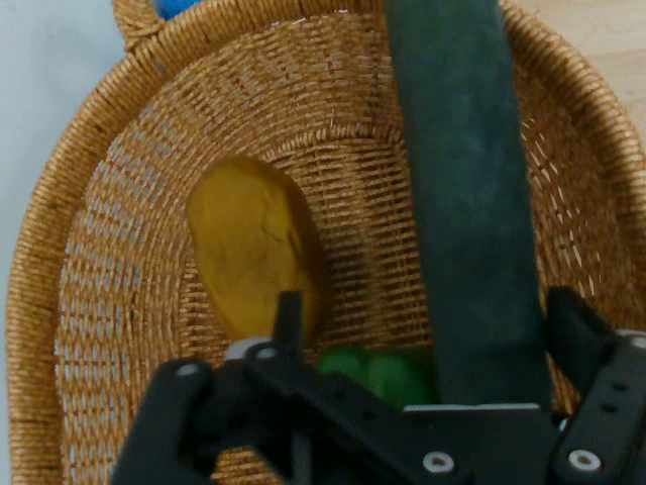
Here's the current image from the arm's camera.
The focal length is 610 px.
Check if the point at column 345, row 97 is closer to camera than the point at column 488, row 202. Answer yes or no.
no
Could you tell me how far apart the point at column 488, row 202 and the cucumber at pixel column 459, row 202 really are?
0.3 inches
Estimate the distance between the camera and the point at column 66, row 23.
15.5 inches
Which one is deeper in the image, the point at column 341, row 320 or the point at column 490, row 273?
the point at column 341, row 320
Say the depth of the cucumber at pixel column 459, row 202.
6.4 inches
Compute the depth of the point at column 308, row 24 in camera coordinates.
10.8 inches
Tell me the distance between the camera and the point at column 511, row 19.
8.4 inches
